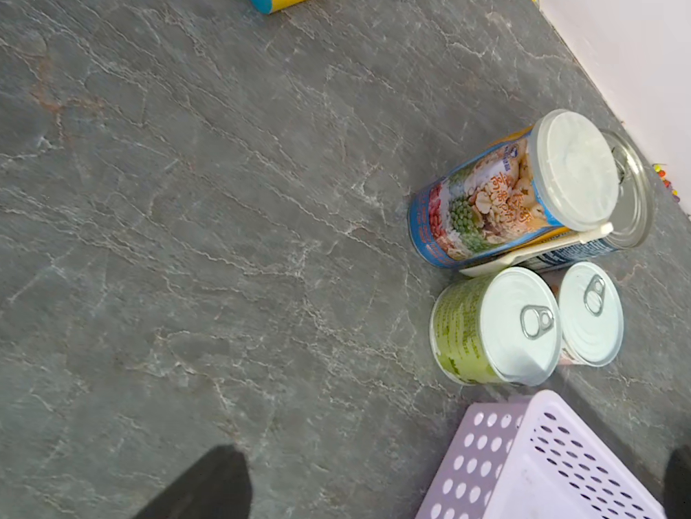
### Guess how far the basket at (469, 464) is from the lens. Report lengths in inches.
~11.9 inches.

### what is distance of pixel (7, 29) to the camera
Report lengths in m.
~0.278 meters.

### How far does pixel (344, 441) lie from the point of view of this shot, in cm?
~31.1 centimeters.

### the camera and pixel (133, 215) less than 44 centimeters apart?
Yes.

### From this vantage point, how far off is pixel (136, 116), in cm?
~29.5 centimeters.

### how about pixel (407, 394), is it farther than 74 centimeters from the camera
No.

